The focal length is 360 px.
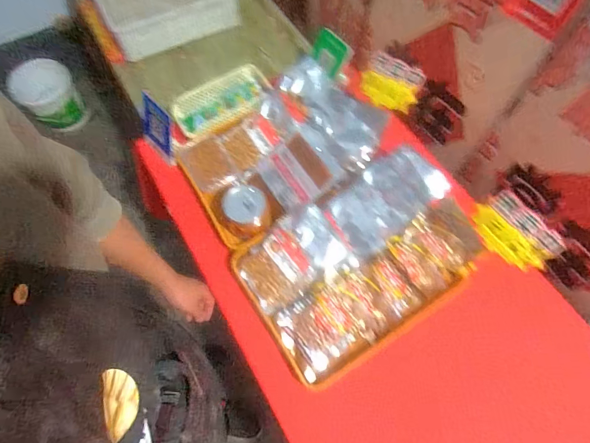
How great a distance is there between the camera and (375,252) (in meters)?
0.794

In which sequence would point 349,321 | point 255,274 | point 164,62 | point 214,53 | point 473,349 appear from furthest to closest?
point 214,53 > point 164,62 > point 473,349 > point 255,274 > point 349,321

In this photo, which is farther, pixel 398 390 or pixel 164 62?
pixel 164 62

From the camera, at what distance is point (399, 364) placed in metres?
1.025

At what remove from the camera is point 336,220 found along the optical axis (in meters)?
0.822

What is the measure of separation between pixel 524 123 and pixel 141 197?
43.65 inches

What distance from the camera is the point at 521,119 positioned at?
0.852 meters

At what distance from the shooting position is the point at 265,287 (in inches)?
32.66

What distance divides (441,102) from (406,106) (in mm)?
210

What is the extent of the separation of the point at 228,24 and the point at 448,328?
1178mm

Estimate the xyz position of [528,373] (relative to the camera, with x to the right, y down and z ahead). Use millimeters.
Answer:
(564, 366, 866)

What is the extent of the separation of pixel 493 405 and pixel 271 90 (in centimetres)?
100.7

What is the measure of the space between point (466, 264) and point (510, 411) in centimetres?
37.4

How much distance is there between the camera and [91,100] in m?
1.944

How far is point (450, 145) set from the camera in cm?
106.0

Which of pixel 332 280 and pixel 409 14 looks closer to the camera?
pixel 332 280

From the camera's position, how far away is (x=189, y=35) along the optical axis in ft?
4.090

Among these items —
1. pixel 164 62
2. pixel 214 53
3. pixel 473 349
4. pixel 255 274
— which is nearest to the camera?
pixel 255 274

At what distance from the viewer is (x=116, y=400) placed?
14.22 inches

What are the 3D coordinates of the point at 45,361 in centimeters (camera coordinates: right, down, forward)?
(-18.0, 10.0, 25.9)

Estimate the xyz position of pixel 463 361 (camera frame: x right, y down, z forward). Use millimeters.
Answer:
(445, 369, 948)

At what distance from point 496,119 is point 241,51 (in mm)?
891

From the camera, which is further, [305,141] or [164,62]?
[164,62]
